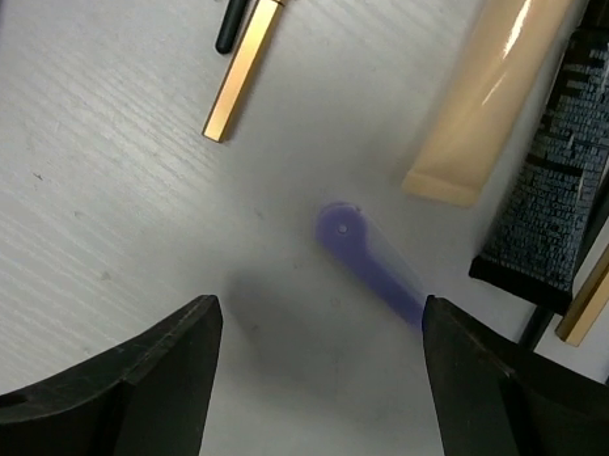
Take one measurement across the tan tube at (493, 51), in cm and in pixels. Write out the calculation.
Actual size: about 1.8 cm
Endpoints: (469, 40), (537, 71)
Size in the image = sqrt((537 - 469)^2 + (71 - 40)^2) = 75 px
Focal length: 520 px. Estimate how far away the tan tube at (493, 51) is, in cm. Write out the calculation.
Distance from the camera = focal length * actual size / size in the image = 520 * 1.8 / 75 = 12.5 cm
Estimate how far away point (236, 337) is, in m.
0.17
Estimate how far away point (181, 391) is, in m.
0.11
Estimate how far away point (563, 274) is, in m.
0.14
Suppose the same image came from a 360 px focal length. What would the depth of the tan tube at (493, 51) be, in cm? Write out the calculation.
Distance from the camera = focal length * actual size / size in the image = 360 * 1.8 / 75 = 8.6 cm
